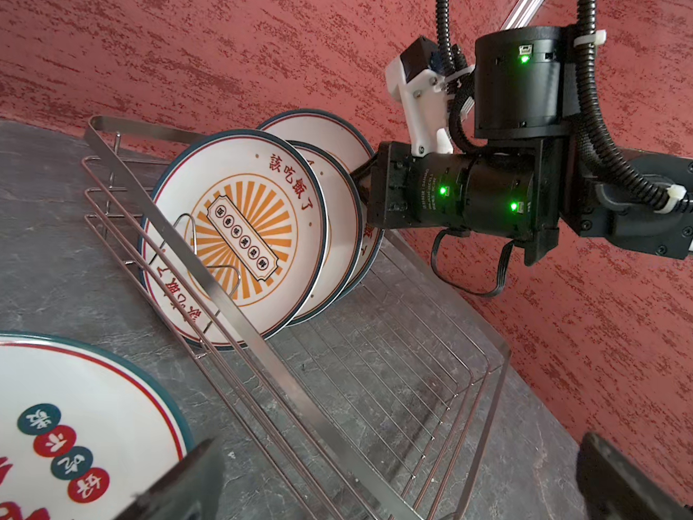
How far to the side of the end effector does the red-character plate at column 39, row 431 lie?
left: 21.1 cm
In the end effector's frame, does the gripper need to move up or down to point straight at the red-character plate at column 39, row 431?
down
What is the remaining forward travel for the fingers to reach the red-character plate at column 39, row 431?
8.4 cm
